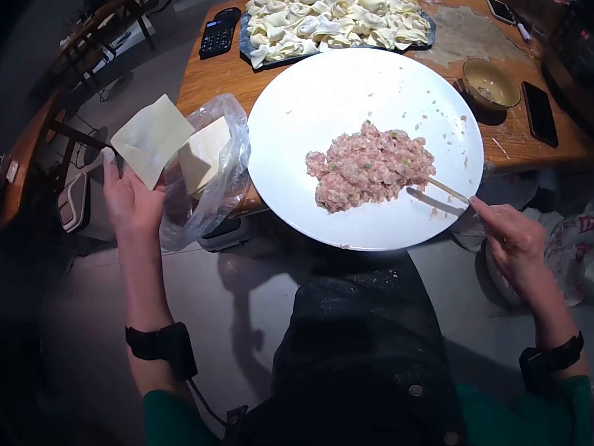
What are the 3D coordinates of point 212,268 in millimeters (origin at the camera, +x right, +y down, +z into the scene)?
(-387, 201, 1112)

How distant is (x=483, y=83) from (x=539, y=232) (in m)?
0.322

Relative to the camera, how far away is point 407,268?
0.431 m

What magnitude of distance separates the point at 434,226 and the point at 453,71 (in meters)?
0.342

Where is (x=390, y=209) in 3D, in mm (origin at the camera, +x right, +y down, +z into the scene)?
(118, -18, 315)

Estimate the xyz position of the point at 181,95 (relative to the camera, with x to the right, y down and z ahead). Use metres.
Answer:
(-0.250, -0.252, 0.446)

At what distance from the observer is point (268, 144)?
1.170 feet

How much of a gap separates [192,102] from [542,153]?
2.201 feet

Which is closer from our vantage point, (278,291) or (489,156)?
(489,156)

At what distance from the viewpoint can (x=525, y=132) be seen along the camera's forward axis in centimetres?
32.0

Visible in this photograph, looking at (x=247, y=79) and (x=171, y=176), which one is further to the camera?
(x=247, y=79)

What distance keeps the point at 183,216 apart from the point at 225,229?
0.318 m

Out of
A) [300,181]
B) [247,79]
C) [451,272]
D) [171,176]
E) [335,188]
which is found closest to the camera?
[335,188]

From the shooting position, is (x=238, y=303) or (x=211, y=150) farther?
(x=238, y=303)

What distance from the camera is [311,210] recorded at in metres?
0.328

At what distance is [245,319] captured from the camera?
104.8 centimetres

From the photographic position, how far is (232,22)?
46.1 centimetres

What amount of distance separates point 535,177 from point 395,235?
730 millimetres

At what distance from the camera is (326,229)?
314 millimetres

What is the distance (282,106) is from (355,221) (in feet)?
0.703

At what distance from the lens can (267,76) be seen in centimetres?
42.7

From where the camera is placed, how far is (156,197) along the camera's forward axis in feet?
0.884

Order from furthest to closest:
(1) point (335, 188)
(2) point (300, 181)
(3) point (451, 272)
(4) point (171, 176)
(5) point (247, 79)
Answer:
1. (3) point (451, 272)
2. (5) point (247, 79)
3. (4) point (171, 176)
4. (2) point (300, 181)
5. (1) point (335, 188)
